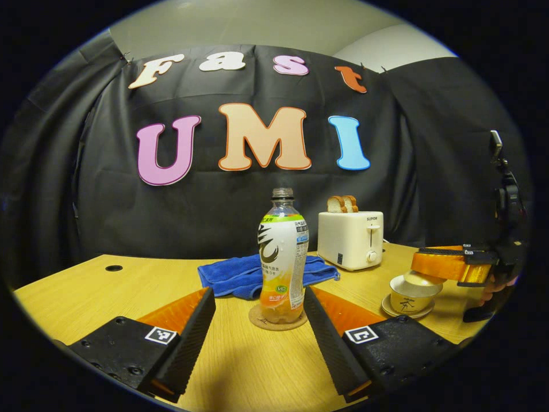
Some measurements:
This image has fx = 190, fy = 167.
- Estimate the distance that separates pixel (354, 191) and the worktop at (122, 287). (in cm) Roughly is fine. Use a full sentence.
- The distance of pixel (354, 191) from the worktop at (122, 287) is about 88 cm.
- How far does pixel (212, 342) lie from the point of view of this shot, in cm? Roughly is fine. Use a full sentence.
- The distance between the camera and pixel (212, 342) comes out to 16 cm.
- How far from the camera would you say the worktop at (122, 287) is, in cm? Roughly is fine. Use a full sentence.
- The photo places the worktop at (122, 287) at a depth of 26 cm.
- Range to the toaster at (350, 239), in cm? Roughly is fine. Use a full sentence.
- The range from the camera to the toaster at (350, 239) is 40 cm.
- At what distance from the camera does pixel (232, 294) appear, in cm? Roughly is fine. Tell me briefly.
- The z-distance from the camera to pixel (232, 294) is 31 cm.
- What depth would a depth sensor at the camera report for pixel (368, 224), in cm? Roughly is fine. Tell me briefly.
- The depth at pixel (368, 224) is 39 cm.
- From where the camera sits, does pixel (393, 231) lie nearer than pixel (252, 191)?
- No.
